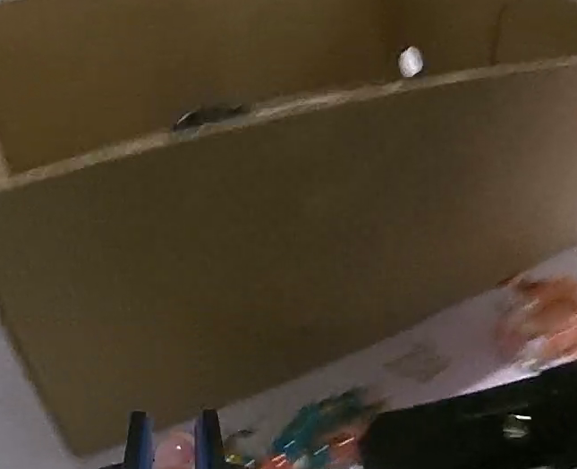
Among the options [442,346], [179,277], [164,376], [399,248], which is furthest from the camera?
[442,346]

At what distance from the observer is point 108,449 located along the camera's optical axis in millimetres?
177

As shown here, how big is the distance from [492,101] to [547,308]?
0.378 ft

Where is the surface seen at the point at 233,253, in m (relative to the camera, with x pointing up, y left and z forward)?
(-0.005, 0.015, 0.150)

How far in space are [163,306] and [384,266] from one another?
0.262 ft

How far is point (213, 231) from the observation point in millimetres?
141

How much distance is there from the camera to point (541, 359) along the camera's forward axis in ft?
0.698

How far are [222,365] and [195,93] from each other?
236 mm

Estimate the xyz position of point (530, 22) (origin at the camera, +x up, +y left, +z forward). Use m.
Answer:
(0.124, -0.146, 0.285)

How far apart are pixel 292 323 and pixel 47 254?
0.089 metres

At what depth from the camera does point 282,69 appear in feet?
1.262

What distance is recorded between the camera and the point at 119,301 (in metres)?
0.139

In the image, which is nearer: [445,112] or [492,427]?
[492,427]

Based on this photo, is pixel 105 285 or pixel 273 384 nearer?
pixel 105 285

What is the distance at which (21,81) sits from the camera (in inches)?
11.62

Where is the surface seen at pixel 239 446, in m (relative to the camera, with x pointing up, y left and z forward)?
(-0.073, 0.015, 0.180)

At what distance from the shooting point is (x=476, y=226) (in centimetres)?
20.6

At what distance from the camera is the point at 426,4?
35.2 cm

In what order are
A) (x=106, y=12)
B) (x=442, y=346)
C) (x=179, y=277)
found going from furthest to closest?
1. (x=106, y=12)
2. (x=442, y=346)
3. (x=179, y=277)

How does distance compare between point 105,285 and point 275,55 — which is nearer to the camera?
point 105,285

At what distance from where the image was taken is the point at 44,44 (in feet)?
0.958

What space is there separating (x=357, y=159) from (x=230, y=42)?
9.41 inches

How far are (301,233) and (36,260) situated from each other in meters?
0.074
